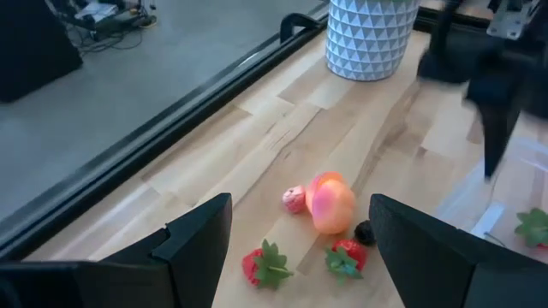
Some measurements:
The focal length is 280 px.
Operator: The pink-orange round fruit located at (330, 201) on the left side of the tool? Format: JSON
Robot: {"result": false}
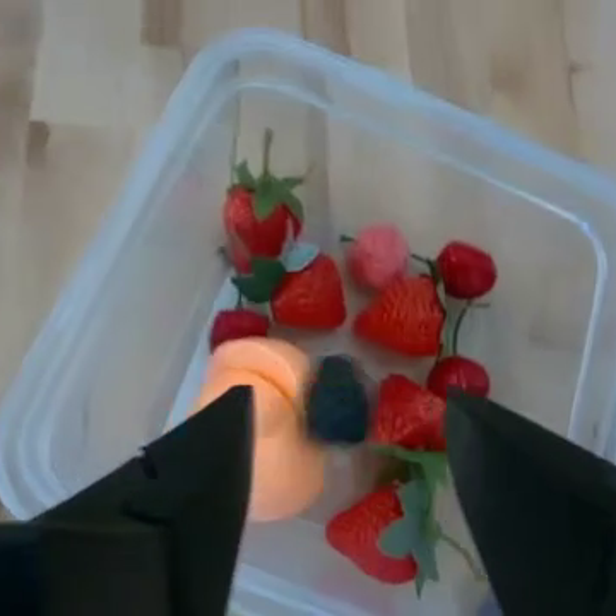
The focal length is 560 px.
Operator: The tiny red toy strawberries located at (402, 320) on the left side of the tool? Format: JSON
Robot: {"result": false}
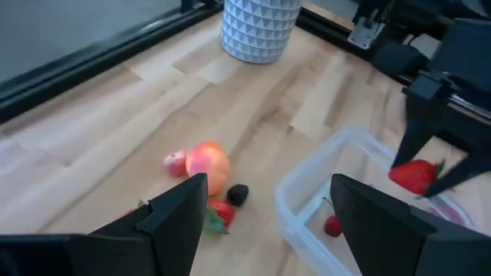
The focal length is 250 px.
Operator: The pink-orange fruit located at (207, 165) on the left side of the tool? Format: JSON
Robot: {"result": true}
